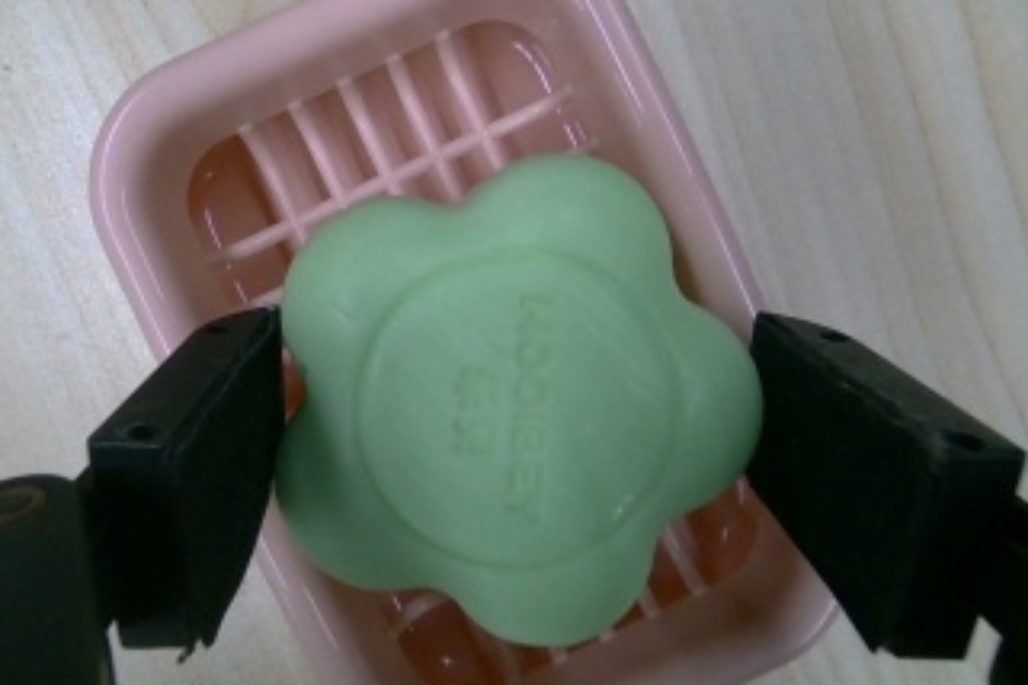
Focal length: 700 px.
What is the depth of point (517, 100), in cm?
11.4
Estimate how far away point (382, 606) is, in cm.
11.3
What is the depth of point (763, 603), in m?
0.109
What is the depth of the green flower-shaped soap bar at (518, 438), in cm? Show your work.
Real size ≈ 5.1 cm
Edge pixels: (518, 164), (518, 638)
Apparent size = 638 - 164 = 474 px
Distance = focal length × real size / apparent size = 700 × 5.1 / 474 = 7.5 cm
